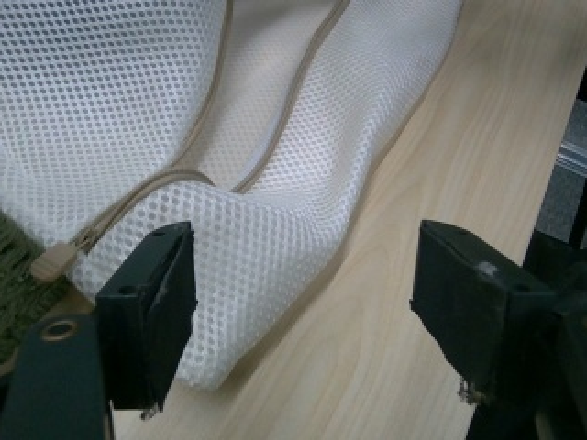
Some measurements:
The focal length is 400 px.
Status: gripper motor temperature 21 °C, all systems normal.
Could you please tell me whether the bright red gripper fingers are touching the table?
The gripper fingers are actually black, not bright red.
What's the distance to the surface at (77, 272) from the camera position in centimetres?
13.9
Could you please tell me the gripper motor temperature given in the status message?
It is 21 °C.
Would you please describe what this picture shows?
A white mesh bag with an open beige zipper lies on a light wood-grain surface between two dark gripper fingers, with something green and fuzzy at the left edge.
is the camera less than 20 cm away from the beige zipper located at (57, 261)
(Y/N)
Y.
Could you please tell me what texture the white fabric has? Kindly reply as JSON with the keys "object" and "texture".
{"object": "white fabric", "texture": "mesh with small holes"}
